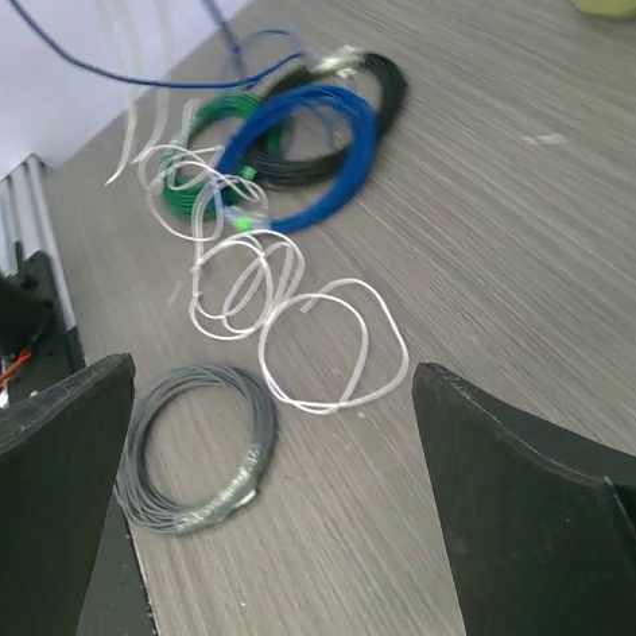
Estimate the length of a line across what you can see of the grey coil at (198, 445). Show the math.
Real size ≈ 11.1 cm
Edges: (177, 534), (219, 364)
Size in pixels = √((219 − 177)² + (534 − 364)²) = 175 px
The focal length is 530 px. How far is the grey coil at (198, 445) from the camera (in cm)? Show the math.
Depth = focal length × real size / size in pixels = 530 × 11.1 / 175 = 33.6 cm
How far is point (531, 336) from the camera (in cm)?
28.5
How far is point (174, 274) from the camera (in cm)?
45.0
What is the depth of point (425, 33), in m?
0.440
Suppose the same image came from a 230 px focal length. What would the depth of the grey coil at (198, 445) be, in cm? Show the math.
Depth = focal length × real size / size in pixels = 230 × 11.1 / 175 = 14.6 cm
